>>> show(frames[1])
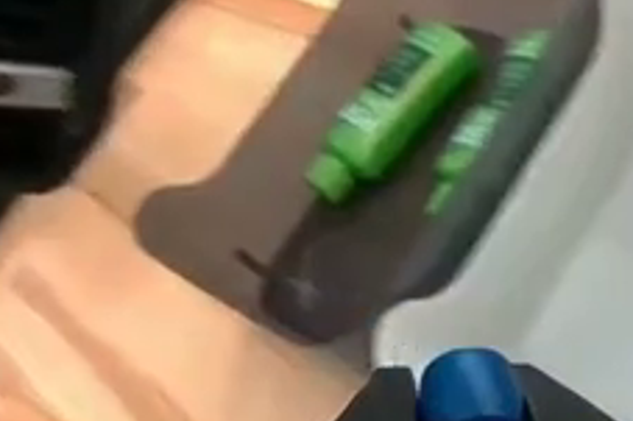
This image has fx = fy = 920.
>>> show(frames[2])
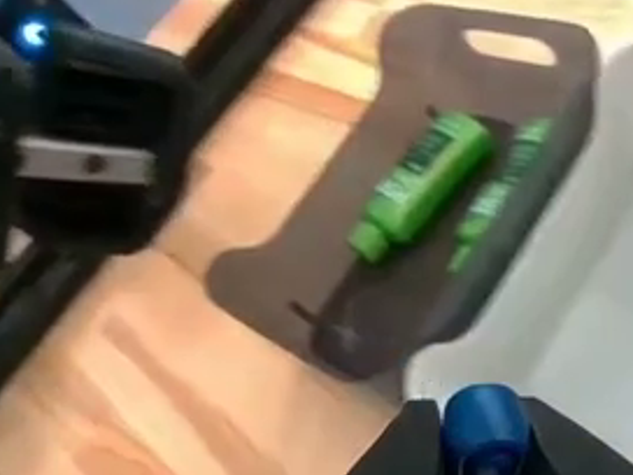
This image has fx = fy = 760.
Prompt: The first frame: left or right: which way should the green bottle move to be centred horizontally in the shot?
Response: left

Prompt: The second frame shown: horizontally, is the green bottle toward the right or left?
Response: right

